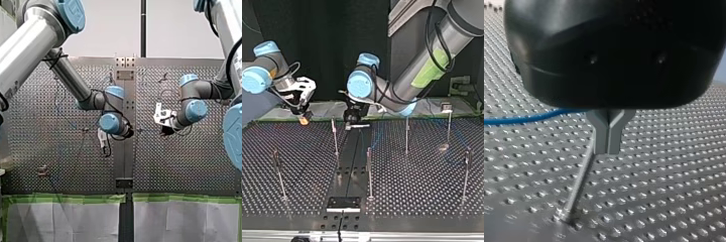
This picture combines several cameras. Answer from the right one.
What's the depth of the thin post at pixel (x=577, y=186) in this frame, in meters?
It's about 0.235 m away.
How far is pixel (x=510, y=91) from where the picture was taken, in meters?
It's 0.416 m away.
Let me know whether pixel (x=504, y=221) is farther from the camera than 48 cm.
No
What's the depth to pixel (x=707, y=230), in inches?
Approximately 11.5 in.
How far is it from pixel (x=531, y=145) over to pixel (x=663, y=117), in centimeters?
Looks like 24.6 cm.
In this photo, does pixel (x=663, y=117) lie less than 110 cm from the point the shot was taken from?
Yes
